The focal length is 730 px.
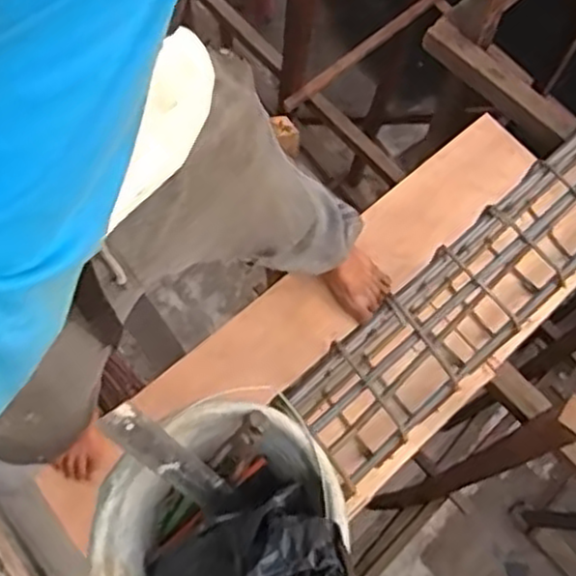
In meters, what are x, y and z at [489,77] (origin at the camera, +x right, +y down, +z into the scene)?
(0.412, -0.432, 1.447)

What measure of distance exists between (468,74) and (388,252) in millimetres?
432

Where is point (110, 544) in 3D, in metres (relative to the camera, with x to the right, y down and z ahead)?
(-0.171, 0.240, 0.761)

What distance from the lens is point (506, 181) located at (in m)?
1.390

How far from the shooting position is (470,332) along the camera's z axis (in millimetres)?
1320

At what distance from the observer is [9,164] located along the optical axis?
0.243 m

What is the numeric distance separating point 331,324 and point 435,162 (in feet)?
1.299

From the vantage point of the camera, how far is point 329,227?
45.50 inches

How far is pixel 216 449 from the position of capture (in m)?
0.841

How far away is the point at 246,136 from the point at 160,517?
455 millimetres

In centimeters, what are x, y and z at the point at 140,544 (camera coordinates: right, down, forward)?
(-15.3, 25.8, 82.0)

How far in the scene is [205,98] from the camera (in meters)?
0.598

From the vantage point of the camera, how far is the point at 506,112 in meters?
1.490

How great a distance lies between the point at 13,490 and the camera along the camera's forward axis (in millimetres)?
1676

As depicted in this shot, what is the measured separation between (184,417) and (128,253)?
0.683 ft

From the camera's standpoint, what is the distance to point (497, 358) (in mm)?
1314

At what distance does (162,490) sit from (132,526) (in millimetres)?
75
